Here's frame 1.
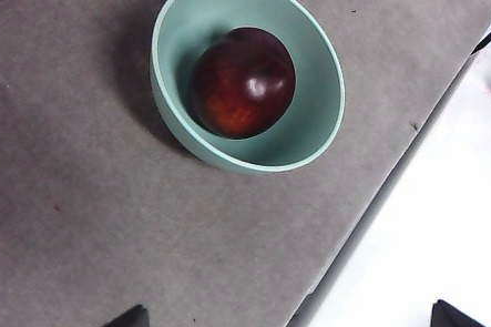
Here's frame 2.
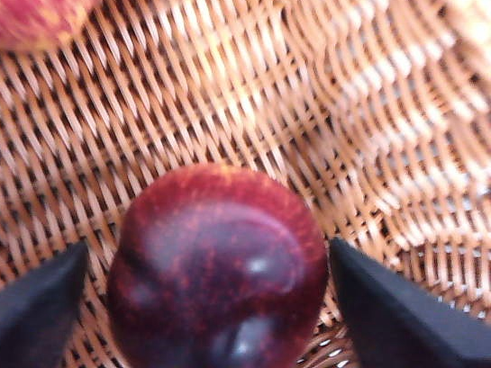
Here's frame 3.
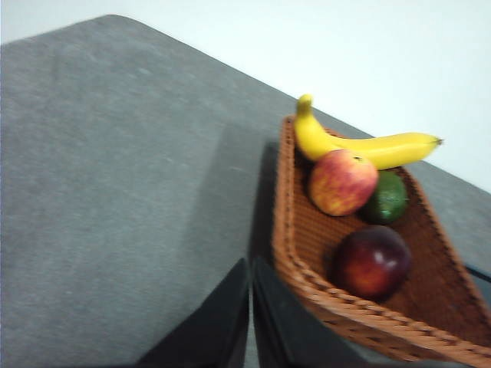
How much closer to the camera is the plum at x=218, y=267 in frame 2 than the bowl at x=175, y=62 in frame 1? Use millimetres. 223 mm
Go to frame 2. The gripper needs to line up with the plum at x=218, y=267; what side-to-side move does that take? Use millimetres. right: 1 mm
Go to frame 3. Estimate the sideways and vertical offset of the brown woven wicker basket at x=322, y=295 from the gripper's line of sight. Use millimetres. right: 44 mm and down: 72 mm
